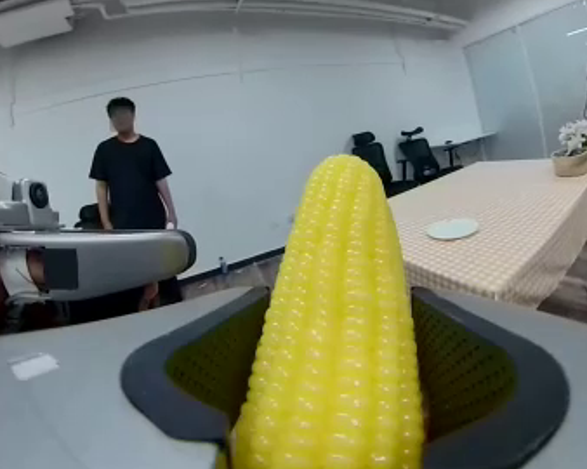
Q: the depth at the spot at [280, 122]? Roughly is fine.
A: 2.8 m
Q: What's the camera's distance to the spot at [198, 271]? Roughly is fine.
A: 2.9 m
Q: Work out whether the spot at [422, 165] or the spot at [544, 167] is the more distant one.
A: The spot at [422, 165]
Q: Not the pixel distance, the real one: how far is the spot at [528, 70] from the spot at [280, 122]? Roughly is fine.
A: 3.7 m
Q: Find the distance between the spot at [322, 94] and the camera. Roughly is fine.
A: 2.8 m
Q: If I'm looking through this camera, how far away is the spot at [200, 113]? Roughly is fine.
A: 2.5 m
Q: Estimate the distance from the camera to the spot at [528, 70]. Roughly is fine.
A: 2.3 m
